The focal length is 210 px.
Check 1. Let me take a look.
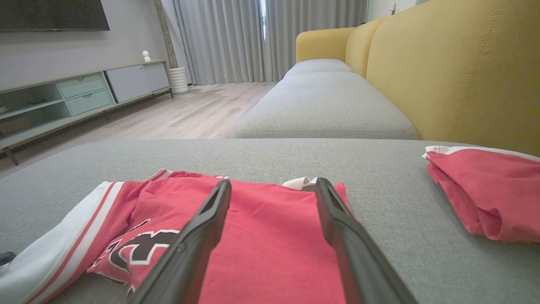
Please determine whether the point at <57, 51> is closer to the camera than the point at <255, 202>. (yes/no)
No.
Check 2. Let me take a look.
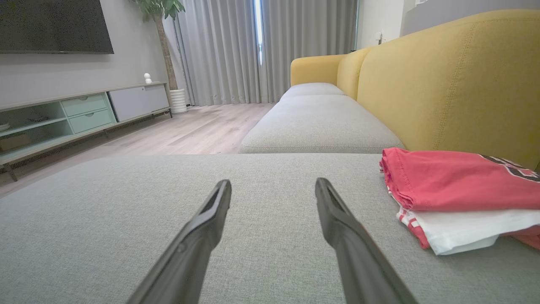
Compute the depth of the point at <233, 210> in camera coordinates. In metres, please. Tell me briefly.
Somewhere near 0.292 m.
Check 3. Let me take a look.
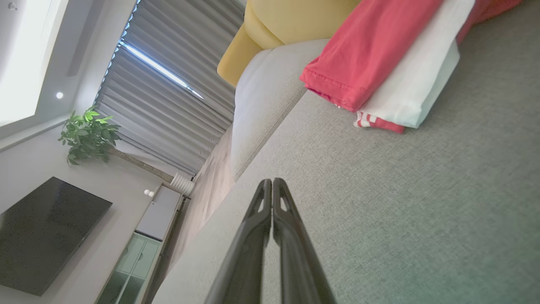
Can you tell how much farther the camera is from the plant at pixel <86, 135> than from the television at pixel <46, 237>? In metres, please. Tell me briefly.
Approximately 0.883 m.
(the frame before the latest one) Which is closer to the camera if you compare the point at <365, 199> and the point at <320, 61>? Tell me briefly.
The nearer one is the point at <365, 199>.
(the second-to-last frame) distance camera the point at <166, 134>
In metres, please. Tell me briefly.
2.232 m, roughly.
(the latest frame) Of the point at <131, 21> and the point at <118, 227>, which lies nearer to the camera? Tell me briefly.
It's the point at <118, 227>.
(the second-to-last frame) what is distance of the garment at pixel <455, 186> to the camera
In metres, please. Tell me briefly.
Estimated at 0.246 m.
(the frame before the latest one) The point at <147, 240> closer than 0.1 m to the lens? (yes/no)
No.
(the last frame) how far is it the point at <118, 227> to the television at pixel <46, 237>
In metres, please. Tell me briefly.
Estimated: 0.677 m.
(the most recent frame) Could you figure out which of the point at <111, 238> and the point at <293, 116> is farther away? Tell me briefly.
The more distant is the point at <111, 238>.
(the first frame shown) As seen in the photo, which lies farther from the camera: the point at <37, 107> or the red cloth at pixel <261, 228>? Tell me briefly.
The point at <37, 107> is deeper.
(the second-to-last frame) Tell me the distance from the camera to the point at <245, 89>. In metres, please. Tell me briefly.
It's about 3.726 m away.
